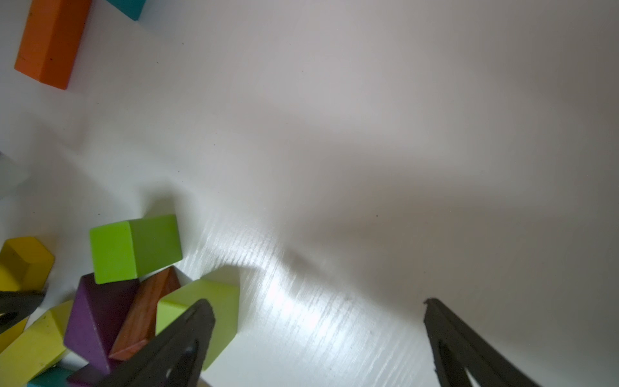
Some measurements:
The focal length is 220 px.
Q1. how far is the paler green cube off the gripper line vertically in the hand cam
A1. 2.3 centimeters down

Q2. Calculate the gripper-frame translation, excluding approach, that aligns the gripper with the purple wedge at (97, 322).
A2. 12.1 centimeters left, 2.8 centimeters down

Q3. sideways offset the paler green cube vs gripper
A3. 4.9 centimeters left

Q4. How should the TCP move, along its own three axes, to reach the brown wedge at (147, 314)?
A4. 9.5 centimeters left, 2.7 centimeters down, 1.8 centimeters forward

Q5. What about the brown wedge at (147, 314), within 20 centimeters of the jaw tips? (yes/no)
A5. yes

